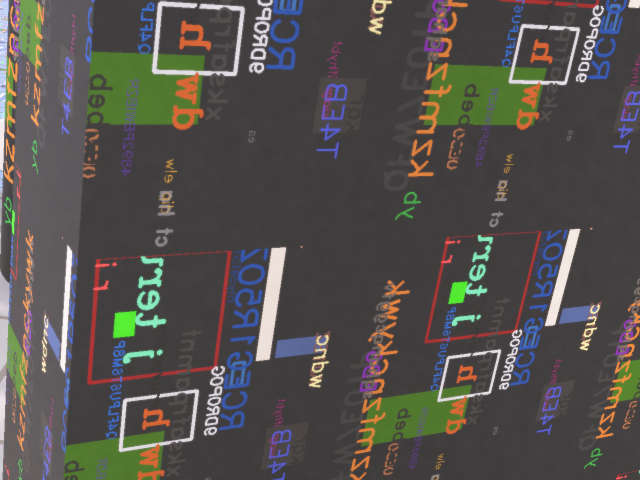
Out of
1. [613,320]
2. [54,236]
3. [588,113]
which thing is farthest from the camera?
[613,320]

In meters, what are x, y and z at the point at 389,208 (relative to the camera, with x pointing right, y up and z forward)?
(0.015, 0.007, 0.215)

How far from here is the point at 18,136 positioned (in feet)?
0.735

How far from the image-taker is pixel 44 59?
0.656 ft

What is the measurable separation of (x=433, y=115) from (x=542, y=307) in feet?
0.216

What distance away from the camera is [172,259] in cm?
19.5

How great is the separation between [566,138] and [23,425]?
14.1cm

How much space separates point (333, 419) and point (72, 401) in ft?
0.205

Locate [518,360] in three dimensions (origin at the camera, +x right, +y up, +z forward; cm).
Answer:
(5.0, -3.0, 25.3)

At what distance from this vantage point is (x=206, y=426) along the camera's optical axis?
8.50 inches

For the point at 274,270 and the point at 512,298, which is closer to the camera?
the point at 274,270

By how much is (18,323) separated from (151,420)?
0.047 m

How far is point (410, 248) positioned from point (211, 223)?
1.92 inches

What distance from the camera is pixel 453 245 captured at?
0.228m

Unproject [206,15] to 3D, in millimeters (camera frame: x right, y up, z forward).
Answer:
(-20, 40, 179)

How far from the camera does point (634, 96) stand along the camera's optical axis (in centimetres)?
23.5

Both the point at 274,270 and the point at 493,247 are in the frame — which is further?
the point at 493,247

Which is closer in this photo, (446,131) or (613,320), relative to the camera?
(446,131)

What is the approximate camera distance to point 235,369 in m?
0.213

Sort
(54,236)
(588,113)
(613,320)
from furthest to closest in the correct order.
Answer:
(613,320)
(588,113)
(54,236)

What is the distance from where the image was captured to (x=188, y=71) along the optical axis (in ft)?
0.595

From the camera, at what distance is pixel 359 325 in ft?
0.736

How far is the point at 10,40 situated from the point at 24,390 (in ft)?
0.618
